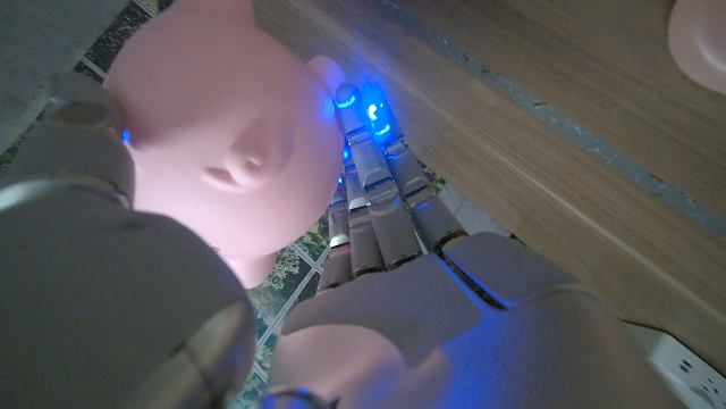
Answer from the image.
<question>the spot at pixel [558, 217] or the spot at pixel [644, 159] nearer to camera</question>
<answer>spot at pixel [644, 159]</answer>
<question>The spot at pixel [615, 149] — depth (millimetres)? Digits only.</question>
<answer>224</answer>
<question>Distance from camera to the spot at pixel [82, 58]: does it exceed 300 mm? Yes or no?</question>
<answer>yes</answer>
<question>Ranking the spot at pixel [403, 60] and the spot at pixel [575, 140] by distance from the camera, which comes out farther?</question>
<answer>spot at pixel [403, 60]</answer>
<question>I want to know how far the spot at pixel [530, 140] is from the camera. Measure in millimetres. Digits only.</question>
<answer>281</answer>
